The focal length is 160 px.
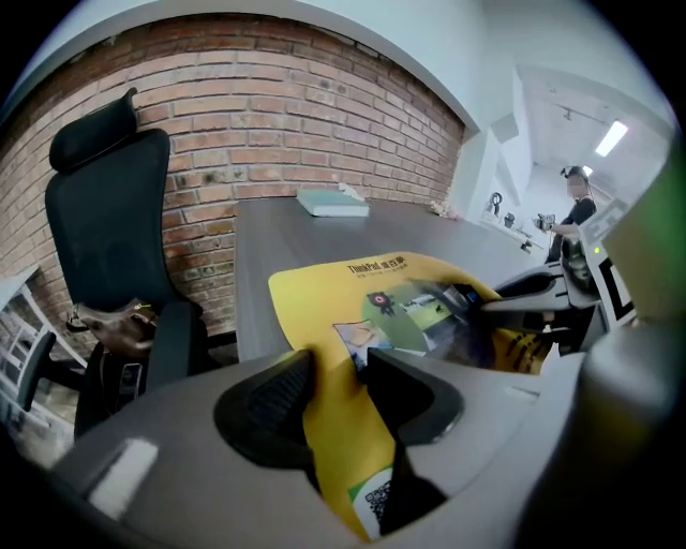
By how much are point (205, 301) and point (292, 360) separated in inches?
30.18

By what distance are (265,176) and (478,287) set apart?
2.101 feet

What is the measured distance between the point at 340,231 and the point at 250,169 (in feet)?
1.346

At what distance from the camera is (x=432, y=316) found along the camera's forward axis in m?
0.149

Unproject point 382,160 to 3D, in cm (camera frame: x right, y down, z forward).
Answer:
(19.7, -53.0, 66.8)

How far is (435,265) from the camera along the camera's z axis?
9.45 inches

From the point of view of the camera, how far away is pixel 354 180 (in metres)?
0.661

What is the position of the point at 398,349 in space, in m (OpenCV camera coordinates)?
(0.050, 0.067, 0.129)

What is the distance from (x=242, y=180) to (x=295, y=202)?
0.197m

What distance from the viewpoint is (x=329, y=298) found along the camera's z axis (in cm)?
15.7

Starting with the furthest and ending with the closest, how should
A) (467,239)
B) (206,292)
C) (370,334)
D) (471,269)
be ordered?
1. (206,292)
2. (467,239)
3. (471,269)
4. (370,334)

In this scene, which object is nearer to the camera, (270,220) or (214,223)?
(270,220)

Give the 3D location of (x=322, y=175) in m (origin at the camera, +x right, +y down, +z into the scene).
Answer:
(-0.072, -0.380, 0.580)

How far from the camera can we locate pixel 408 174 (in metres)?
0.794

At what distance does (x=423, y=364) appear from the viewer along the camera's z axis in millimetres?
67

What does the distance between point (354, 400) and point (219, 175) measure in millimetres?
636

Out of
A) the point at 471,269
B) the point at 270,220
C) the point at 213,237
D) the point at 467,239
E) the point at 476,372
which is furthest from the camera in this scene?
the point at 213,237

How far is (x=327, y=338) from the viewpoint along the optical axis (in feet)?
0.393

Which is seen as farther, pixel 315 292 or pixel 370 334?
pixel 315 292

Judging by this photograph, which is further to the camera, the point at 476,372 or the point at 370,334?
the point at 370,334

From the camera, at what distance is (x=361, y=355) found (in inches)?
4.85

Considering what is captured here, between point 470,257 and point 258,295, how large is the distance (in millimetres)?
412

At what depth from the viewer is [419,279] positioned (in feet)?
0.664
